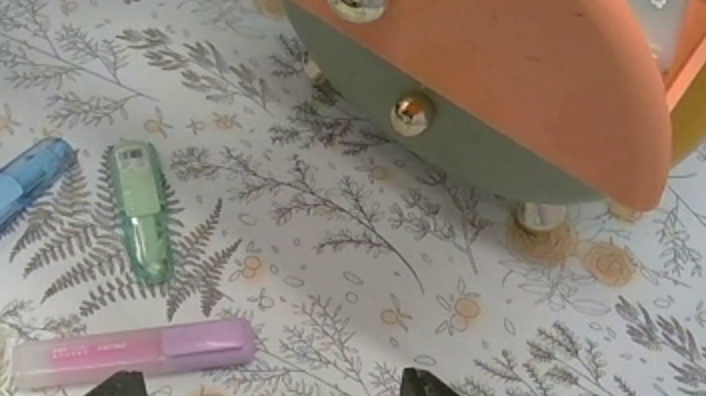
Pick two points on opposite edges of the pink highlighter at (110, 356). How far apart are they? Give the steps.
Physical size ≈ 11.8 cm
Edge pixels: (15, 368), (255, 339)
Apparent size = √((255 - 15)² + (368 - 339)²) = 242 px
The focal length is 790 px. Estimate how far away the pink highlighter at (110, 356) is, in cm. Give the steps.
Distance = focal length · physical size / apparent size = 790 · 11.8 / 242 = 38.5 cm
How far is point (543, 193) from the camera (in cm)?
38.4
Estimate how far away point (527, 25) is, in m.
0.220
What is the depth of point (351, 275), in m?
0.424
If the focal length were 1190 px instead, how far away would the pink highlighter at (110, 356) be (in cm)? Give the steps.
Distance = focal length · physical size / apparent size = 1190 · 11.8 / 242 = 58.0 cm
